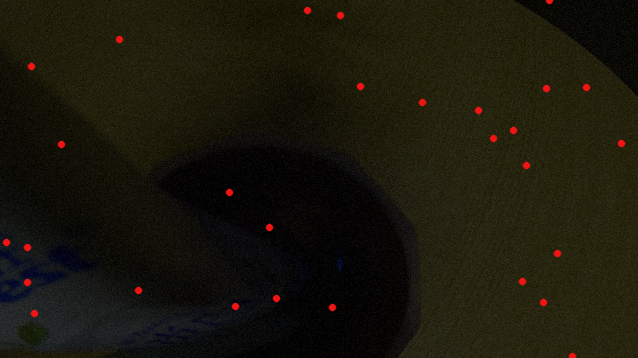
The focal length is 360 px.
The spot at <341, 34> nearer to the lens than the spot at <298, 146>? Nope.
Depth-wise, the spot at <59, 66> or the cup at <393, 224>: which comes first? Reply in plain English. Going with the cup at <393, 224>.
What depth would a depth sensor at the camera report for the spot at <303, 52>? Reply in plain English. Roughly 21.9 centimetres from the viewpoint.
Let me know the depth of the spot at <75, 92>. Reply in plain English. 18.9 centimetres from the camera.
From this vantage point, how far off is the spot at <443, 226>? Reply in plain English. 19.0 centimetres from the camera.
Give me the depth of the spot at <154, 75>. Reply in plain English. 20.0 centimetres, roughly.
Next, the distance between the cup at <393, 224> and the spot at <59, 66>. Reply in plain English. 26.1 centimetres or so.
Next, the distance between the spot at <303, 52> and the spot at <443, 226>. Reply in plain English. My estimate is 15.1 centimetres.
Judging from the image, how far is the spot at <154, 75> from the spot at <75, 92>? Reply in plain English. Looks like 6.0 centimetres.
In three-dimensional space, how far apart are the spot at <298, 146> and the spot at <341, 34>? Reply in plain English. That's roughly 18.2 centimetres.
